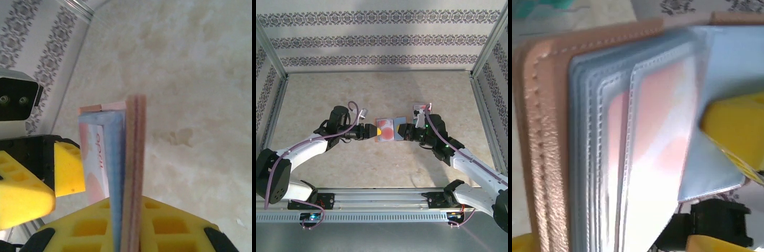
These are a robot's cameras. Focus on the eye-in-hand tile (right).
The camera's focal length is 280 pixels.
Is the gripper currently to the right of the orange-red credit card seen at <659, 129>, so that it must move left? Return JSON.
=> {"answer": false}
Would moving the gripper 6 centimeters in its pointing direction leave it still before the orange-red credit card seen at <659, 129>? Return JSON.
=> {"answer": false}
